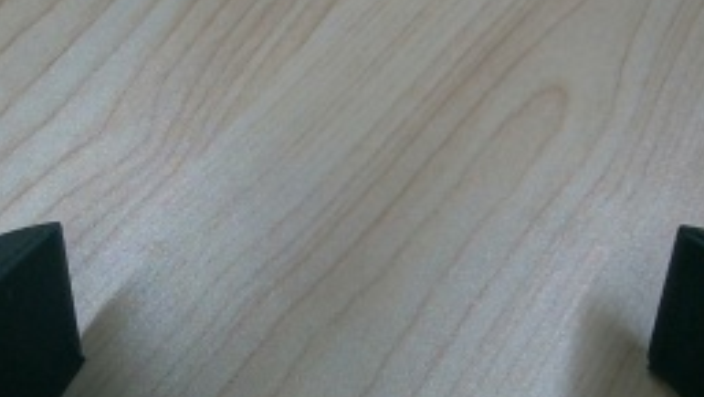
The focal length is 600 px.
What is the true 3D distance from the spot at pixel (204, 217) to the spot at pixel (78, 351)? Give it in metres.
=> Approx. 0.031 metres.
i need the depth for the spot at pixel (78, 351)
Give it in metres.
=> Approx. 0.091 metres.
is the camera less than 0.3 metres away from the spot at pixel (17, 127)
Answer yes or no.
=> Yes.
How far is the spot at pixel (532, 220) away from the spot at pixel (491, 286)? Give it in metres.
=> Approx. 0.015 metres.
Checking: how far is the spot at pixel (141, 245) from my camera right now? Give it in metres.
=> Approx. 0.102 metres.
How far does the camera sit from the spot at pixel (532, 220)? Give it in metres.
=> Approx. 0.109 metres.
